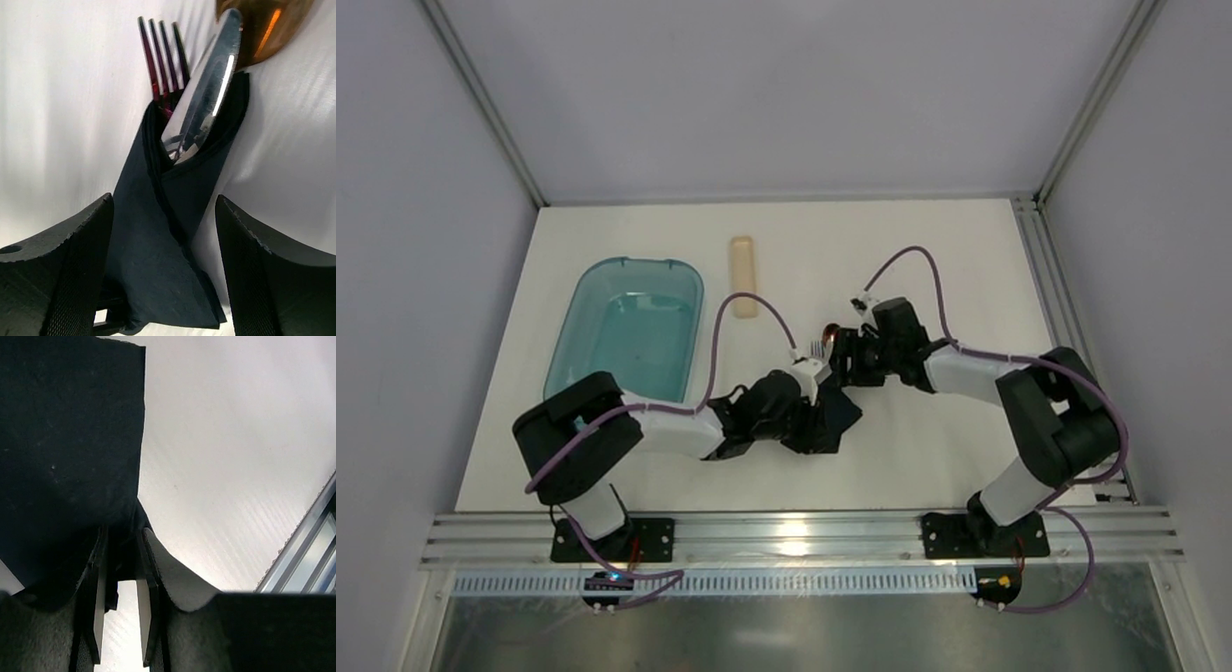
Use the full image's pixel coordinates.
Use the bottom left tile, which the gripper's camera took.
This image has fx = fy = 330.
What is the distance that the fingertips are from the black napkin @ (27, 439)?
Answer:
59 millimetres in a straight line.
